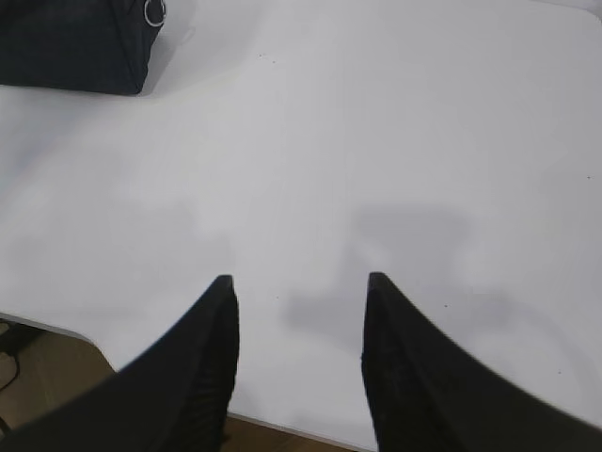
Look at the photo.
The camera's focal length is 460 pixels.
Say the depth of the spot at pixel (72, 407).
A. 0.066 m B. 0.024 m C. 0.039 m
A
How far from the spot at pixel (508, 373) is the spot at pixel (354, 353)?
A. 0.115 m B. 0.251 m C. 1.194 m D. 0.547 m
A
At what distance from the camera does the spot at pixel (560, 303) appear?
A. 0.381 m B. 0.195 m
A
how far is the spot at pixel (387, 388) from the spot at pixel (72, 407) in real life
A. 0.014 m B. 0.028 m C. 0.007 m D. 0.057 m
D
Tell me if the spot at pixel (387, 388) is farther away than the spot at pixel (589, 289).
A. No B. Yes
A
From this vantage point, how far off is the spot at pixel (354, 353)?
A. 0.642 m B. 1.185 m C. 2.188 m D. 0.347 m
D
